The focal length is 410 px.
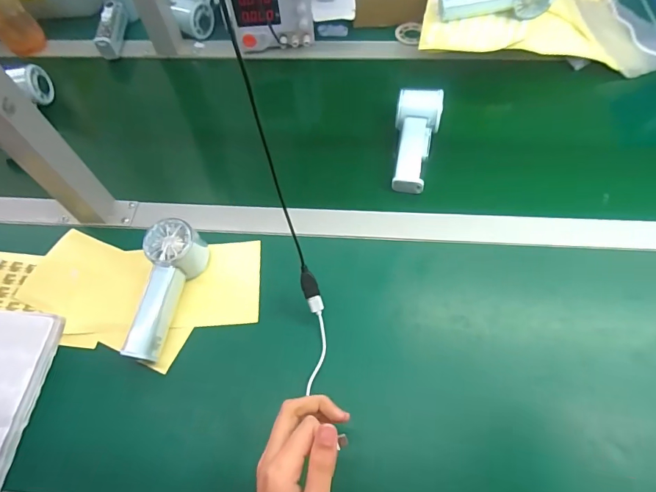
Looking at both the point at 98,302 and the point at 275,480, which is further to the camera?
the point at 98,302

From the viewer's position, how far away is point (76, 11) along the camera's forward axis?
2.530 feet

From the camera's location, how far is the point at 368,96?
2.588 feet

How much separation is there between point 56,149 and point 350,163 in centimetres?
55.5

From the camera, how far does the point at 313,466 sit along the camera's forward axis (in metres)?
0.288

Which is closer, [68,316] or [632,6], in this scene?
[68,316]

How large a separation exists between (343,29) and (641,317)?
62.1 cm

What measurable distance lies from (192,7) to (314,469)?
2.359ft

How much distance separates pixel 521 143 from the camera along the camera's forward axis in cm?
80.4

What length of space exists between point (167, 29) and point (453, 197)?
2.047 ft

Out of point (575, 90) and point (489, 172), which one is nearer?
point (575, 90)

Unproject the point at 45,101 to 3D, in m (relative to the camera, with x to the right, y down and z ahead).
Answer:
(-0.462, -0.237, 0.674)

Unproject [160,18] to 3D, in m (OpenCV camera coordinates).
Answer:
(-0.268, -0.365, 0.659)

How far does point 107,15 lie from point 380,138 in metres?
0.536

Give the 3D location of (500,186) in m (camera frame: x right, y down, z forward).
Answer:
(0.359, -0.125, 0.855)

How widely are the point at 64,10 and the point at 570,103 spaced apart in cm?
94.0

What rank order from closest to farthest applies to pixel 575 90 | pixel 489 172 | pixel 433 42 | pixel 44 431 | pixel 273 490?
pixel 273 490
pixel 44 431
pixel 433 42
pixel 575 90
pixel 489 172

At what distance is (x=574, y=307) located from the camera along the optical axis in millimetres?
459

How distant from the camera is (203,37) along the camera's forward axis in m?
0.724

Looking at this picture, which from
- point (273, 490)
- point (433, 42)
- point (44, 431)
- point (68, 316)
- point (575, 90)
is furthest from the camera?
point (575, 90)

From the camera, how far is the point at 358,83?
2.546ft

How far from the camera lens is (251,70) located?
73.9 centimetres

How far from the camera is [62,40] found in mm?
780
